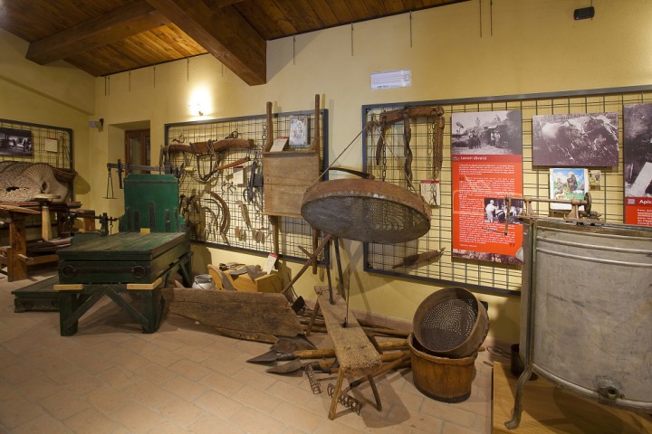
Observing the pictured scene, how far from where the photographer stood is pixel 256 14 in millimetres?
3289

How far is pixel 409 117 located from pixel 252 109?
1.88 meters

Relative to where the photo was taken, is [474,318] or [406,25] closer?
[474,318]

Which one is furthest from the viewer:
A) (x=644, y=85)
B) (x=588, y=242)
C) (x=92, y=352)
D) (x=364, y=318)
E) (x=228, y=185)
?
(x=228, y=185)

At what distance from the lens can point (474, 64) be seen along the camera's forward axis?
2654mm

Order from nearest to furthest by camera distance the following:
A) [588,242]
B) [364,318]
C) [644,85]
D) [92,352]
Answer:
1. [588,242]
2. [644,85]
3. [92,352]
4. [364,318]

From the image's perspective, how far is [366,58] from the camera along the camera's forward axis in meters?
3.10

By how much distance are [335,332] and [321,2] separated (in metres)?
2.82

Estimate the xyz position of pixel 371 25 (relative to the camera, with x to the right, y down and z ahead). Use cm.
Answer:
(42, -175, 306)

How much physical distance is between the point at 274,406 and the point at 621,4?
3439 mm

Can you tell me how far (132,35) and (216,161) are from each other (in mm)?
1840

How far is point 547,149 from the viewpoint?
2422 millimetres

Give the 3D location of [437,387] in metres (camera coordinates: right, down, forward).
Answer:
(0.70, 1.06, 2.09)

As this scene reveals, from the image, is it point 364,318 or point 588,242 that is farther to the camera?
point 364,318

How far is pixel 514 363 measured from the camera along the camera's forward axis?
2.14m

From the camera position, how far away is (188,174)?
4.46 metres

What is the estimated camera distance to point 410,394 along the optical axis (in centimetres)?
217

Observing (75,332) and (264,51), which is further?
(264,51)

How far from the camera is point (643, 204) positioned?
224 centimetres

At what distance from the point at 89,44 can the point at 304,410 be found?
498 centimetres

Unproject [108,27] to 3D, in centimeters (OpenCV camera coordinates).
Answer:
(-251, -219, 387)

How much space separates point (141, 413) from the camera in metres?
1.93

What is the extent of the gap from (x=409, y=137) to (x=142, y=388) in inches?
106
